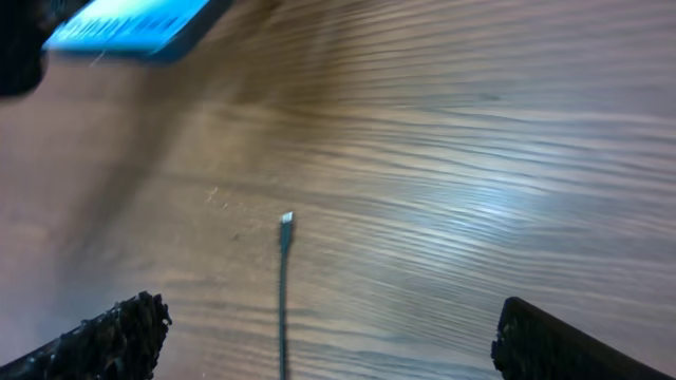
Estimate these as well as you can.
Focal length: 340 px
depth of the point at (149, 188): 35.5 centimeters
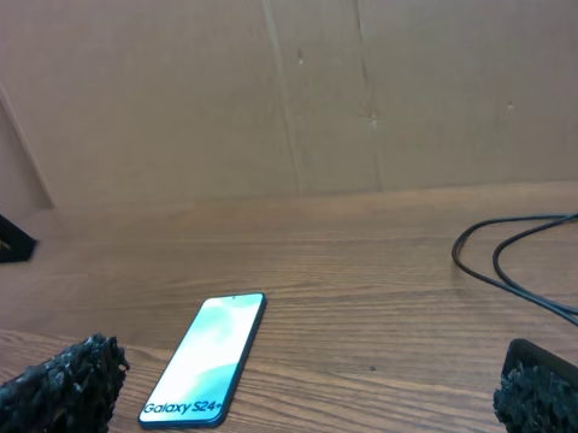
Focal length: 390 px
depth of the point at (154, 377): 37.4 centimeters
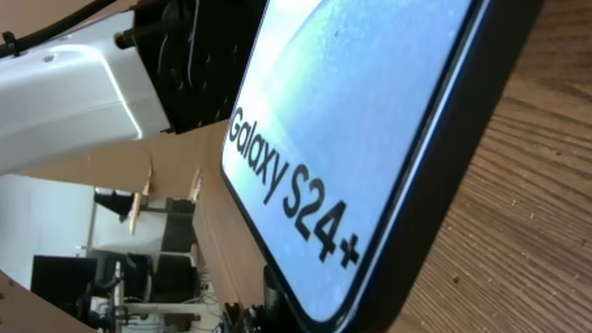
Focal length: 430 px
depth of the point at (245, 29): 20.8 centimeters
